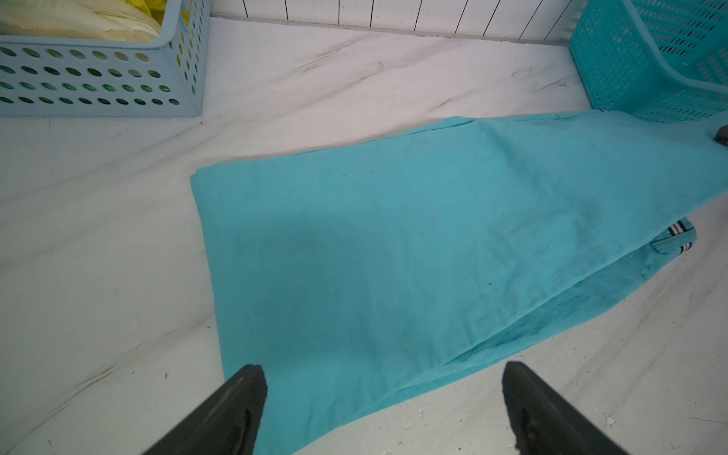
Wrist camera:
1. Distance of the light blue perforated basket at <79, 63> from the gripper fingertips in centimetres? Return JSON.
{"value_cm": 33.5}
